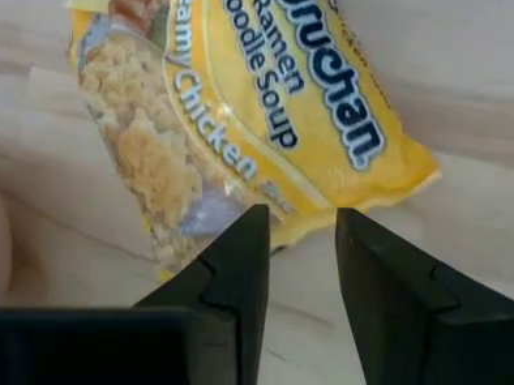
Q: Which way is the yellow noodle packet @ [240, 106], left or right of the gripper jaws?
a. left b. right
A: a.
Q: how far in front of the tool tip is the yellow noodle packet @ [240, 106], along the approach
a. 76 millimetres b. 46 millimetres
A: b.
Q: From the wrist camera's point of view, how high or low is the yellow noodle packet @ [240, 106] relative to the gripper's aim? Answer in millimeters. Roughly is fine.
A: Up: 19 millimetres
